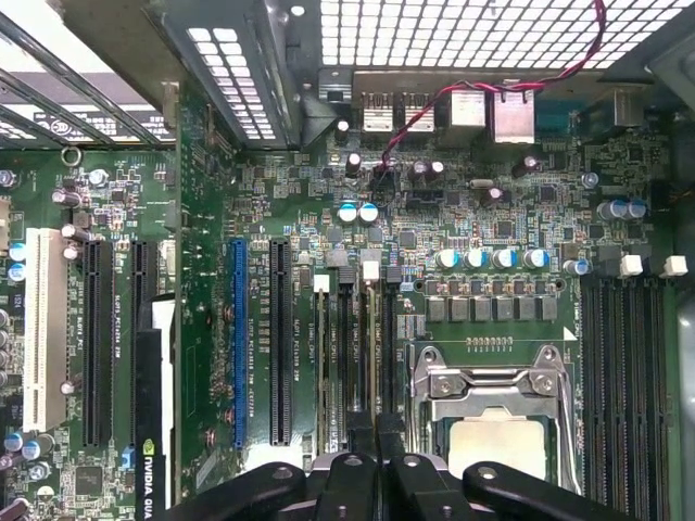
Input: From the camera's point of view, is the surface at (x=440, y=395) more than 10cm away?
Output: Yep
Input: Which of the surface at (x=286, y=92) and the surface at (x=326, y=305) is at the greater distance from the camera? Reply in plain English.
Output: Between the surface at (x=286, y=92) and the surface at (x=326, y=305), the greater distance from the camera belongs to the surface at (x=326, y=305).
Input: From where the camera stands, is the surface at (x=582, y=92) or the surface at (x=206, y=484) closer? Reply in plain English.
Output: Between the surface at (x=582, y=92) and the surface at (x=206, y=484), the one more in the foreground is the surface at (x=206, y=484).
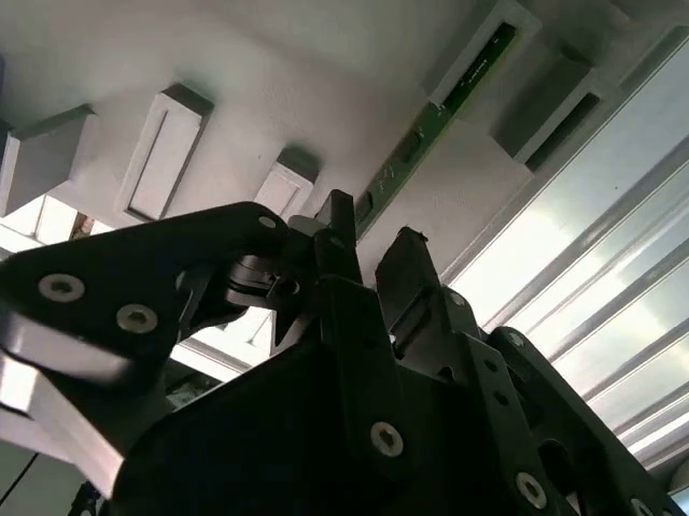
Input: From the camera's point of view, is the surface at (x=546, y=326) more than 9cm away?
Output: Yep
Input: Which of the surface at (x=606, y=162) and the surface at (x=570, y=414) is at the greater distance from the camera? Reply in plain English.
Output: Between the surface at (x=606, y=162) and the surface at (x=570, y=414), the greater distance from the camera belongs to the surface at (x=606, y=162).
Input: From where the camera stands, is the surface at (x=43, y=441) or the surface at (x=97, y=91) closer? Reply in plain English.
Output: Between the surface at (x=43, y=441) and the surface at (x=97, y=91), the one more in the foreground is the surface at (x=43, y=441).
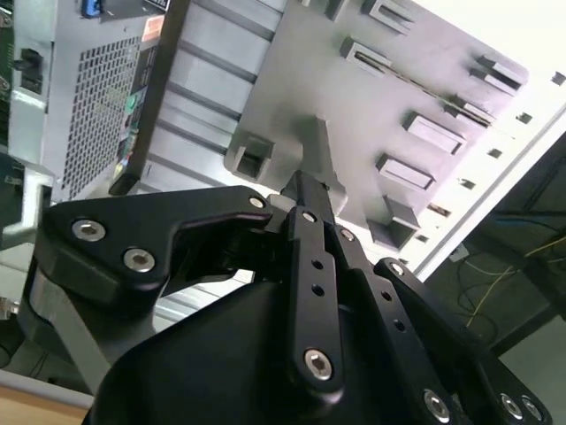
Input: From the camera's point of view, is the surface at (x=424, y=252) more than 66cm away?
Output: Nope
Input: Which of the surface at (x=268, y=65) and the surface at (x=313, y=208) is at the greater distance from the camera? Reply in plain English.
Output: Between the surface at (x=268, y=65) and the surface at (x=313, y=208), the greater distance from the camera belongs to the surface at (x=268, y=65).
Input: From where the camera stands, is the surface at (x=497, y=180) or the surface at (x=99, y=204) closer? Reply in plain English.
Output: Between the surface at (x=497, y=180) and the surface at (x=99, y=204), the one more in the foreground is the surface at (x=99, y=204).
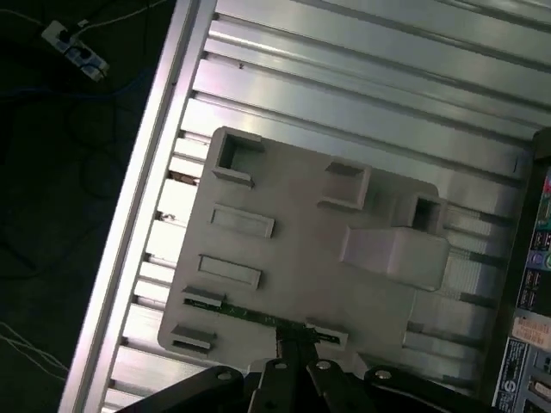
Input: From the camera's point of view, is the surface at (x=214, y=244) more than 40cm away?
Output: Nope
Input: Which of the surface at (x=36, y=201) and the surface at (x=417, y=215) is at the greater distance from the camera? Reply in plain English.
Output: Between the surface at (x=36, y=201) and the surface at (x=417, y=215), the greater distance from the camera belongs to the surface at (x=36, y=201).
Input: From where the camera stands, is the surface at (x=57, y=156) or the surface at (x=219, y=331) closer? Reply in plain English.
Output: Between the surface at (x=57, y=156) and the surface at (x=219, y=331), the one more in the foreground is the surface at (x=219, y=331).
